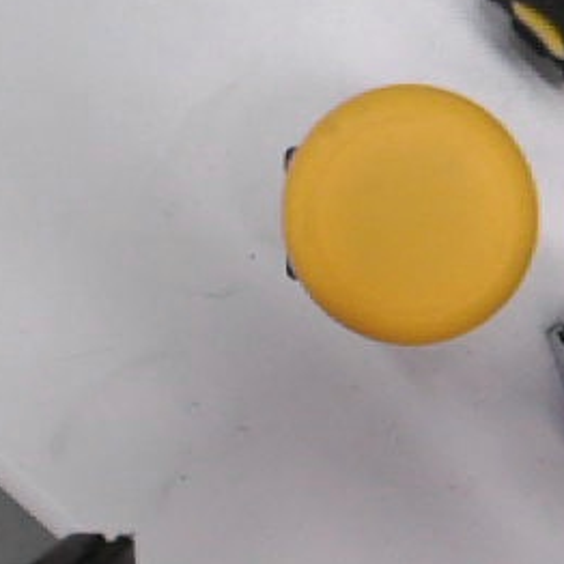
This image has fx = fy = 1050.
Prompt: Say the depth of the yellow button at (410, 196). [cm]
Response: 15.5 cm.

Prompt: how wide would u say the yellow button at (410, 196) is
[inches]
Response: 1.5 in.

